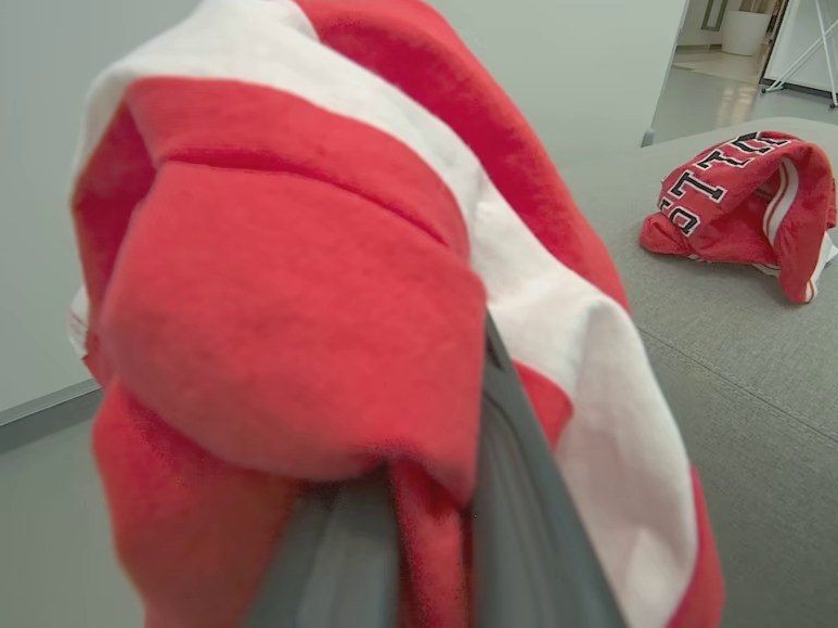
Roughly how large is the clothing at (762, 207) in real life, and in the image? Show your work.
Real size ≈ 13.0 cm
Endpoints: (669, 174), (827, 230)
Size in pixels = √((827 - 669)² + (230 - 174)²) = 168 px
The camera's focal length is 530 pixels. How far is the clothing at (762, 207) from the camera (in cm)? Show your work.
Depth = focal length · real size / size in pixels = 530 · 13.0 / 168 = 41.0 cm
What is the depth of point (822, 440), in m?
0.340
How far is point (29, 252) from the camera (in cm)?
55.3
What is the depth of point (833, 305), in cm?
41.5
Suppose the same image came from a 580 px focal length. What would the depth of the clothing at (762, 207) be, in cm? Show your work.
Depth = focal length · real size / size in pixels = 580 · 13.0 / 168 = 44.9 cm
